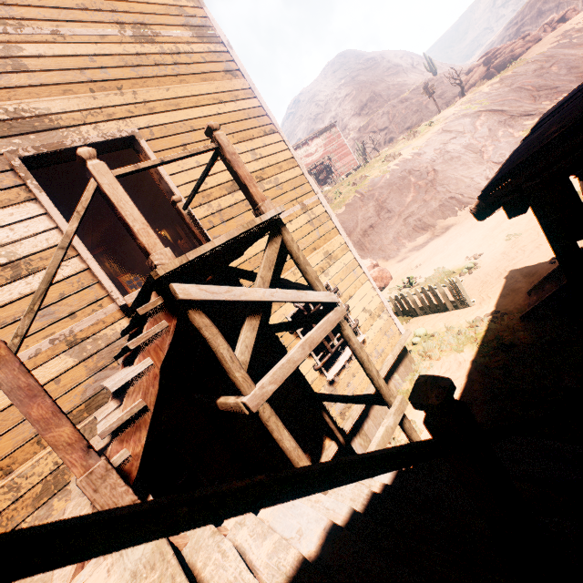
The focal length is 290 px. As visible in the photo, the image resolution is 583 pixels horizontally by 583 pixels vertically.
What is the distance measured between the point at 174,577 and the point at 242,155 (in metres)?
6.08

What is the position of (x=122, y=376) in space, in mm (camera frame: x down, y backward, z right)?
(656, -2246, -1302)

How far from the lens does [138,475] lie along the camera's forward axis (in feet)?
9.08

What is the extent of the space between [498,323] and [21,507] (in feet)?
29.7

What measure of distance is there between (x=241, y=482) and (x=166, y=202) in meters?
12.6

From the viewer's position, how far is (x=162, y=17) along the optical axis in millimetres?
5574

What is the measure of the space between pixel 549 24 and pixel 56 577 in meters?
58.6

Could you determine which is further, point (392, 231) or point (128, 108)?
point (392, 231)

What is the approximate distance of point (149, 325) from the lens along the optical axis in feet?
8.14

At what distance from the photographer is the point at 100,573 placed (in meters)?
1.77

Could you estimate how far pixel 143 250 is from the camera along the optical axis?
2.55m

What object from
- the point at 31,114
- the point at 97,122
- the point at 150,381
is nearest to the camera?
the point at 150,381

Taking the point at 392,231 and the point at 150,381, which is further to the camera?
the point at 392,231

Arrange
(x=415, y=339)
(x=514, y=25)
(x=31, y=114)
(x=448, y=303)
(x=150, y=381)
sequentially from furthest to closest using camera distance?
(x=514, y=25), (x=448, y=303), (x=415, y=339), (x=31, y=114), (x=150, y=381)

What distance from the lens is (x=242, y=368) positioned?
2.70 meters

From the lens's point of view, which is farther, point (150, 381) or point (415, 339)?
point (415, 339)

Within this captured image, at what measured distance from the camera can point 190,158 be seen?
5.18 metres

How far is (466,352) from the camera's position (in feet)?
22.8

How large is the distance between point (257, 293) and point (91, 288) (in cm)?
252

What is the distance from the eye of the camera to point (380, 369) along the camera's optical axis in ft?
21.4

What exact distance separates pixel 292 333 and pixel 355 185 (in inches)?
834

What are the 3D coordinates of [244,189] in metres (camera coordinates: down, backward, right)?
(-1.16, -3.32, -0.53)

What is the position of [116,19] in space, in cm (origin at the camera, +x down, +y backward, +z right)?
(-467, -501, -301)
